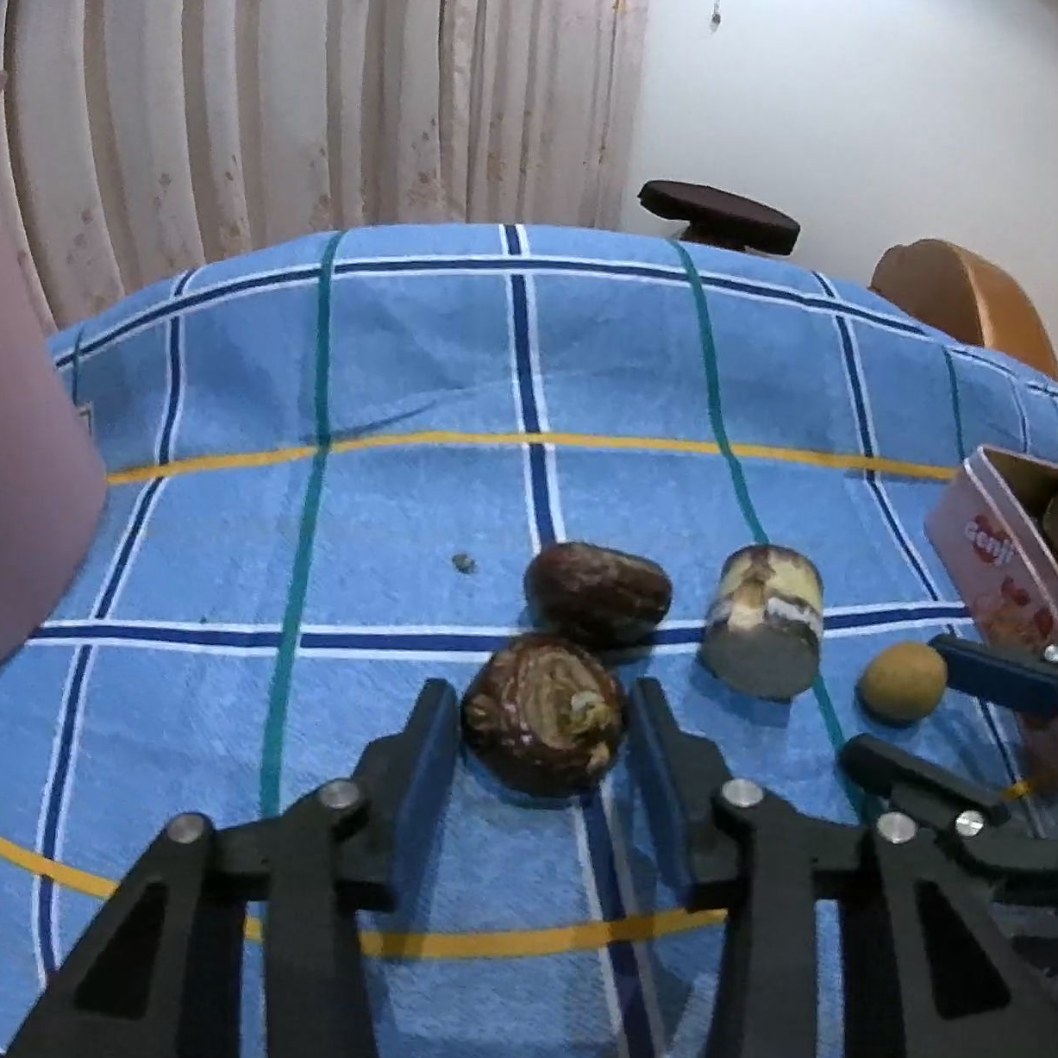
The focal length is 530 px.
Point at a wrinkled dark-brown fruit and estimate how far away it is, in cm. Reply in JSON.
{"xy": [543, 709], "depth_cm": 11.1}
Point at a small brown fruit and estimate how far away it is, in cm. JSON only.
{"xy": [902, 685], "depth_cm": 12.7}
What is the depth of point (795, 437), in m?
0.204
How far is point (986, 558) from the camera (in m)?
0.159
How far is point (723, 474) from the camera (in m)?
0.189
